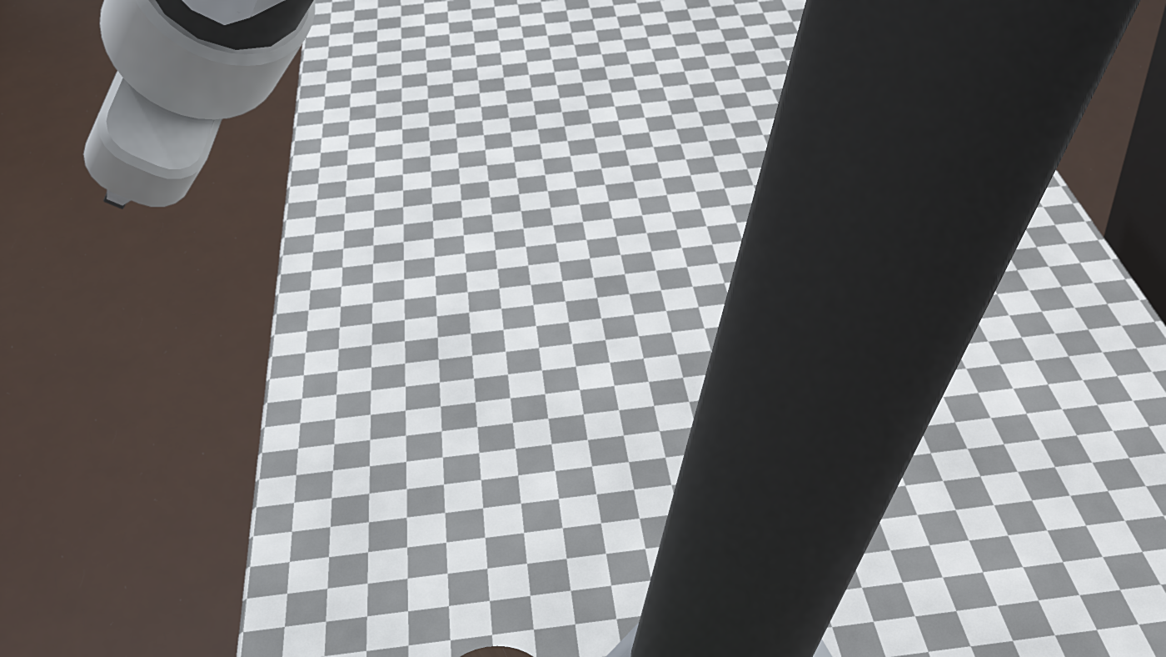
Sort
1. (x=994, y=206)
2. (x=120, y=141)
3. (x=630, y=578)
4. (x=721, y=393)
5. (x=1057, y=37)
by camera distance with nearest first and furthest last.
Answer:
(x=1057, y=37) → (x=994, y=206) → (x=721, y=393) → (x=120, y=141) → (x=630, y=578)

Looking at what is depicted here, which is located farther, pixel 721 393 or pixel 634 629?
pixel 634 629

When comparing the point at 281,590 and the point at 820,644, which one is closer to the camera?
the point at 820,644

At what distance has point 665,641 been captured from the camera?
0.43 m

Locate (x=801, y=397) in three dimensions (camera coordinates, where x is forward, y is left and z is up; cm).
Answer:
(31.3, -5.3, -1.7)

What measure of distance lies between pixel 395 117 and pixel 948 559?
60.0 cm

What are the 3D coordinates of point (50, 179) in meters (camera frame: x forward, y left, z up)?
(2.333, 0.971, 0.271)

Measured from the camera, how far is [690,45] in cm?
114.0

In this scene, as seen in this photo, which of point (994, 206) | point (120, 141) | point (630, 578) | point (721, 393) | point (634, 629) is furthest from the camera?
point (630, 578)

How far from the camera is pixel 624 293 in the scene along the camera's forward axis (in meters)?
0.89

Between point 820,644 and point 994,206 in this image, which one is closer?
point 994,206

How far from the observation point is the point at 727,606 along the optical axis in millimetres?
390

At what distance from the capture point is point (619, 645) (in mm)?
510

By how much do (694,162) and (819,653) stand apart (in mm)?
565

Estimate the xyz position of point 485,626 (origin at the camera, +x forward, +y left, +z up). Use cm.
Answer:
(68.3, 5.2, -15.9)

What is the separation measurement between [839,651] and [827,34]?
472 millimetres

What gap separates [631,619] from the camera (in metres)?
0.68

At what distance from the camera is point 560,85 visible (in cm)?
110.0

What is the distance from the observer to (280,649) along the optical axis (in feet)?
2.23

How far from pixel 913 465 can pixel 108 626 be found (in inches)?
45.94

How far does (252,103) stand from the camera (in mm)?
504

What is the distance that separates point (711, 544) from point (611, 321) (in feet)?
1.62

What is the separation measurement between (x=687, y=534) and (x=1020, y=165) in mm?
171
